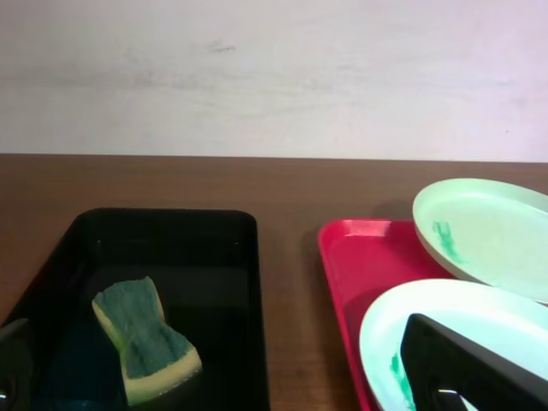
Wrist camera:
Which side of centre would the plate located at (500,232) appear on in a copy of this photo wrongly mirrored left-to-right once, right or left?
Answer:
left
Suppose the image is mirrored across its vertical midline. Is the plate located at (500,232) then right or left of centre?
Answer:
left
